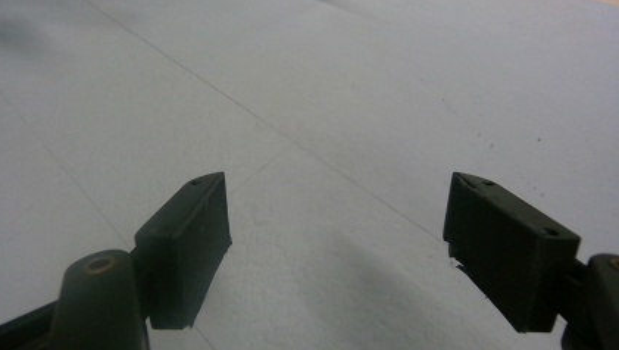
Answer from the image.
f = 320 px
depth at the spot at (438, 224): 14.9 cm
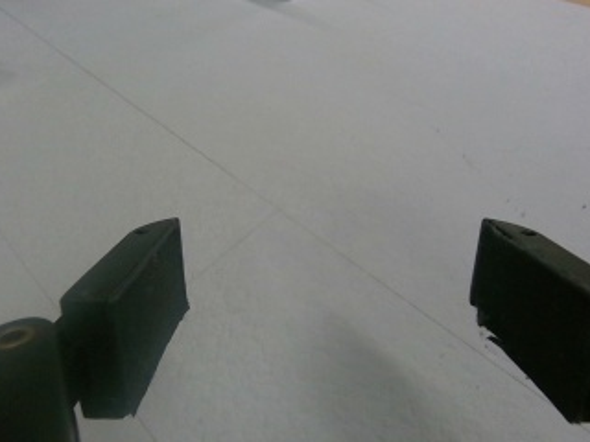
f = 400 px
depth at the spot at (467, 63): 25.7 cm
